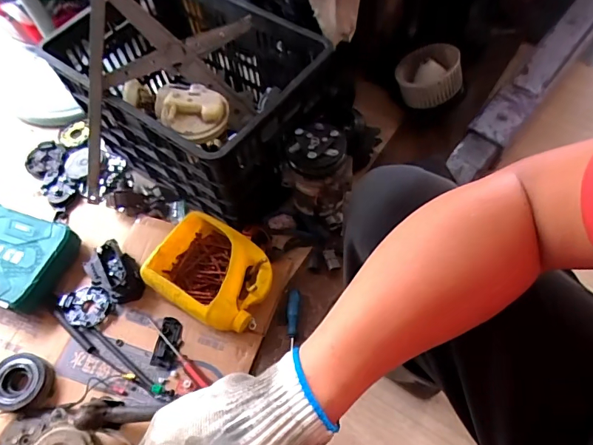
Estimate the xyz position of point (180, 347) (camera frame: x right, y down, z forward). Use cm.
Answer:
(-22.6, 24.8, 81.3)

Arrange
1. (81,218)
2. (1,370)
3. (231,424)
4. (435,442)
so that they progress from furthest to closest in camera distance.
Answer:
(81,218) → (1,370) → (435,442) → (231,424)

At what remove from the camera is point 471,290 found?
279 millimetres

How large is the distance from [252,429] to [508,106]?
1008mm

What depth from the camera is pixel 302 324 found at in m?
0.836

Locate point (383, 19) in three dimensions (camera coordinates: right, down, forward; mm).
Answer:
(203, -462, 1032)

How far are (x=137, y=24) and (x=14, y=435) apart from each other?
2.505ft

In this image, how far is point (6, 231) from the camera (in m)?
0.910

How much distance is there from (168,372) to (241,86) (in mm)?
724

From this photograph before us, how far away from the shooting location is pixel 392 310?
10.27 inches

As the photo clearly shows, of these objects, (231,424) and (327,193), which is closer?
(231,424)

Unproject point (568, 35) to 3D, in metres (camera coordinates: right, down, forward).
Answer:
(0.699, -0.472, 1.125)

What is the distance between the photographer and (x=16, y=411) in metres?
0.761

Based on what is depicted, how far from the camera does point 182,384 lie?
30.51 inches

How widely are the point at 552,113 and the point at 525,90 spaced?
9.51 inches

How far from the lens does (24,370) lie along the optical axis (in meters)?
0.792

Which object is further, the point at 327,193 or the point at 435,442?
the point at 327,193

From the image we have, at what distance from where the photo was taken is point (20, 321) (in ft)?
2.880

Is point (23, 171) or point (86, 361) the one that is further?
point (23, 171)

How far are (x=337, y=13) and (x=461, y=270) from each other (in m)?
0.775

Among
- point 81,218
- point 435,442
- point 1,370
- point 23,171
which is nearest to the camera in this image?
point 435,442

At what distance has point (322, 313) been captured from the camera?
843 mm

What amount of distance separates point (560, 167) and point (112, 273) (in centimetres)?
77.9
